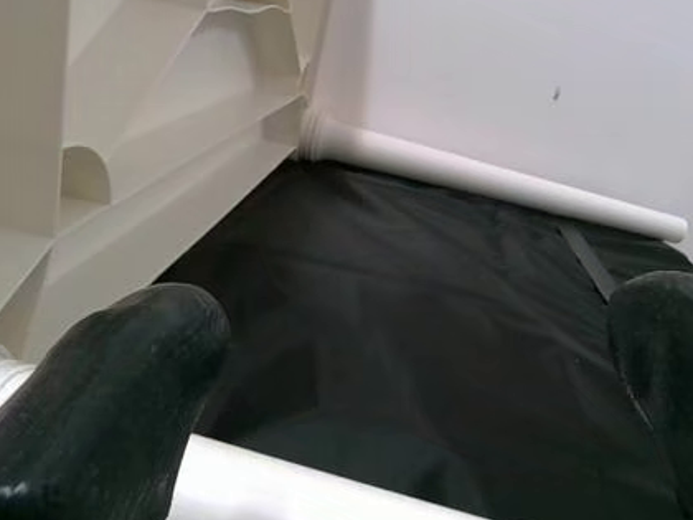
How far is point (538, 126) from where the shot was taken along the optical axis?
60.5cm

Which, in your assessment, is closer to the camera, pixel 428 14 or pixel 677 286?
pixel 677 286

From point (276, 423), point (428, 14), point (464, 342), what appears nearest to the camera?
point (276, 423)

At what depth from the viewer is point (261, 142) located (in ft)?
1.884

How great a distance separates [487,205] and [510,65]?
0.419 feet

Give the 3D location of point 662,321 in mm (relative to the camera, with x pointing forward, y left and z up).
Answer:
(86, -41, -8)

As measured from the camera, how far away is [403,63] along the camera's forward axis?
60.1cm

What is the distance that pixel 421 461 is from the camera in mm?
236

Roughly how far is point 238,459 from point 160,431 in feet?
0.331

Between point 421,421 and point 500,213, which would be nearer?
point 421,421

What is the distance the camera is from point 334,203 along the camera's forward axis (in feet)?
1.760

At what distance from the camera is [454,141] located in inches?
24.25

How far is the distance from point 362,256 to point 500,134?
249 millimetres

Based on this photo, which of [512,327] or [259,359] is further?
[512,327]

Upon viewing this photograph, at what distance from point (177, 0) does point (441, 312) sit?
20.7 centimetres

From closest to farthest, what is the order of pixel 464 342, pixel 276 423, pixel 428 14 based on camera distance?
pixel 276 423
pixel 464 342
pixel 428 14

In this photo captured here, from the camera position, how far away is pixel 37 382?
7.0 cm

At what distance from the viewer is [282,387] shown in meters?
0.265

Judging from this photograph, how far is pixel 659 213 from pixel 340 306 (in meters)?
0.399

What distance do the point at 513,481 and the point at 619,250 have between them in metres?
0.390

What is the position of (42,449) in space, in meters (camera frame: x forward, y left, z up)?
(0.062, 0.028, -0.017)

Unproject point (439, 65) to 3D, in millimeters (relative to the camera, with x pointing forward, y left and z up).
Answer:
(599, -84, 176)

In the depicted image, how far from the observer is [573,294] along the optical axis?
447mm
